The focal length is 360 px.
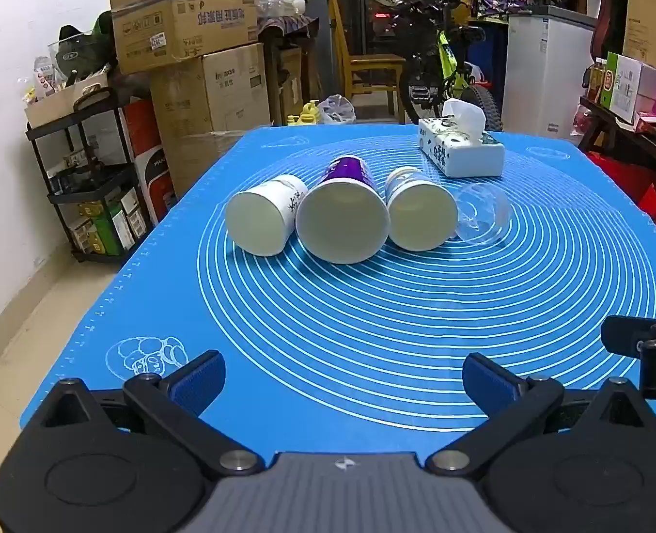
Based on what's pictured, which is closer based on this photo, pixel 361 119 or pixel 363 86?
pixel 361 119

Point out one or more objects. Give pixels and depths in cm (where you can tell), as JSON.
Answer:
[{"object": "tissue box", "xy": [461, 145], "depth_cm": 43.3}, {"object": "blue mat", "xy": [393, 320], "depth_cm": 27.3}, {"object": "purple cup", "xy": [343, 216], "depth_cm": 30.5}, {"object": "clear plastic cup", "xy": [483, 212]}, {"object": "bicycle", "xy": [437, 68], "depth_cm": 141.3}, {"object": "white cup", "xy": [262, 217], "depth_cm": 32.5}]

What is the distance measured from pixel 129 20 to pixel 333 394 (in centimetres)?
111.0

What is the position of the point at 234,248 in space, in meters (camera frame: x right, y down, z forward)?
(-0.096, -0.019, 0.365)

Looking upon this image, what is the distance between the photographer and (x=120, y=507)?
43 mm

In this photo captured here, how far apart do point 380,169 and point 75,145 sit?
118.6 cm

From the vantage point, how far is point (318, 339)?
0.864 feet

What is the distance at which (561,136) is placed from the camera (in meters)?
1.276

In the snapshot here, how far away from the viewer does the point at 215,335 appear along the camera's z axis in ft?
0.894

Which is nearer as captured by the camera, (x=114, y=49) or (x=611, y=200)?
(x=611, y=200)

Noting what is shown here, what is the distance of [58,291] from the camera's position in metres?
1.060

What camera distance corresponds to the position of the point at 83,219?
3.590ft

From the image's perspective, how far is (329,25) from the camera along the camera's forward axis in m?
1.801

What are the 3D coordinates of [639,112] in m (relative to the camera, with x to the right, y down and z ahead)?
(0.875, -0.443, 0.668)

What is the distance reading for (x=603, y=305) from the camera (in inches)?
10.03

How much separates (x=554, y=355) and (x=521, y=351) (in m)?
0.028

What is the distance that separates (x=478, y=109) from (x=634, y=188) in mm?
939

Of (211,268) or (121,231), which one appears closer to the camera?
(211,268)
